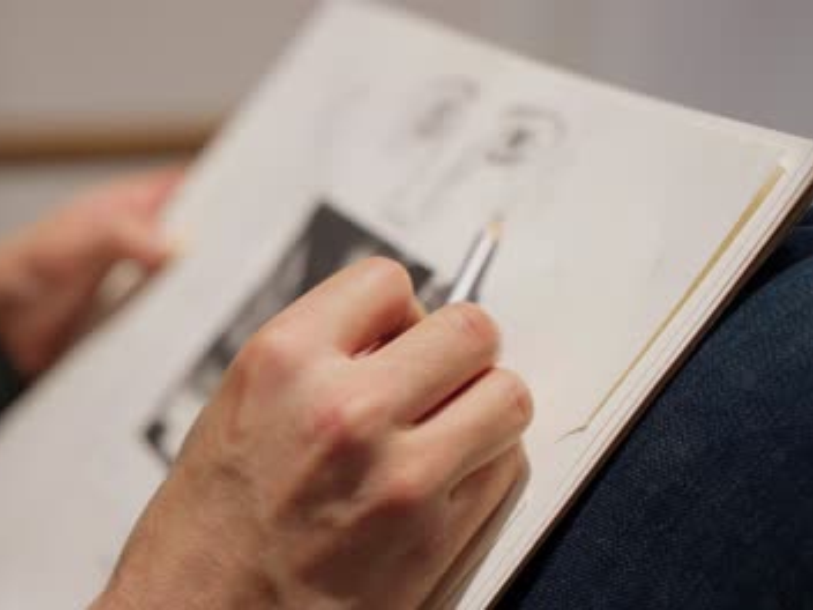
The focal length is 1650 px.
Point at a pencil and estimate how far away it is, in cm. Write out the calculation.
Position in the image: (476, 264)
Edge pixels: (458, 301), (500, 220)
Size in the image = sqrt((500 - 458)**2 + (301 - 220)**2) = 91 px
Actual size ~ 3.2 cm
Distance = focal length * actual size / size in the image = 1650 * 3.2 / 91 = 58.0 cm
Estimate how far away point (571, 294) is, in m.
0.55
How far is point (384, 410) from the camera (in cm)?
50.3
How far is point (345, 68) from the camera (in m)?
0.76
